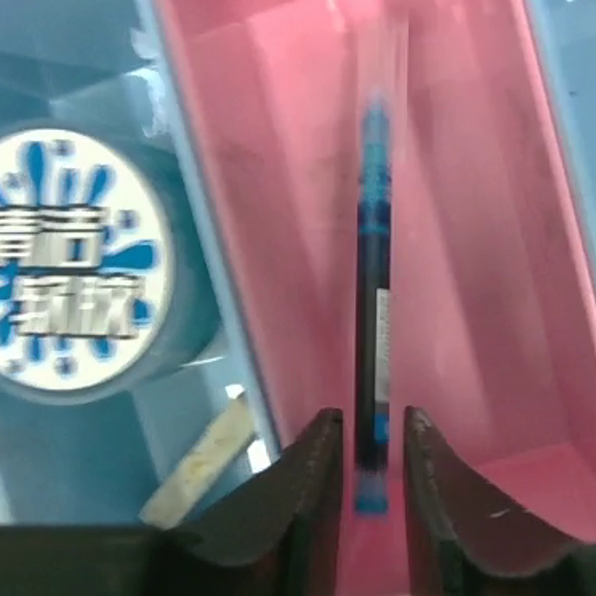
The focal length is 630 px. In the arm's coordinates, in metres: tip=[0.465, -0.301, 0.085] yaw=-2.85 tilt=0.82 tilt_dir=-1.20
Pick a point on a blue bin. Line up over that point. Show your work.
Blue bin: at (31, 48)
Spot straight below the gripper: (386, 391)
Offset right in the image ≈ -0.096 m
Offset up in the image ≈ 0.099 m
Image right, in the arm's axes = (cos(yaw), sin(yaw)) = (cos(-2.85), sin(-2.85)) = (-0.958, -0.287)
Image up, in the arm's axes = (-sin(yaw), cos(yaw)) = (0.287, -0.958)
Move = offset right × image right + offset up × image up = -0.096 × (-0.958, -0.287) + 0.099 × (0.287, -0.958) = (0.120, -0.067) m
New position = tip + move = (0.465, -0.301) + (0.120, -0.067) = (0.585, -0.368) m
Length of the move = √(0.120² + (-0.067)²) = 0.137 m
Lined up already (within 0.02 m)? 0.137 ≥ 0.02, so no
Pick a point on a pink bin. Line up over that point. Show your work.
Pink bin: at (497, 345)
Spot straight below the gripper: (386, 391)
Offset right in the image ≈ 0.035 m
Offset up in the image ≈ 0.016 m
Image right, in the arm's axes = (cos(yaw), sin(yaw)) = (cos(-2.85), sin(-2.85)) = (-0.958, -0.287)
Image up, in the arm's axes = (-sin(yaw), cos(yaw)) = (0.287, -0.958)
Move = offset right × image right + offset up × image up = 0.035 × (-0.958, -0.287) + 0.016 × (0.287, -0.958) = (-0.029, -0.025) m
New position = tip + move = (0.465, -0.301) + (-0.029, -0.025) = (0.436, -0.326) m
Length of the move = √((-0.029)² + (-0.025)²) = 0.038 m
Lined up already (within 0.02 m)? 0.038 ≥ 0.02, so no
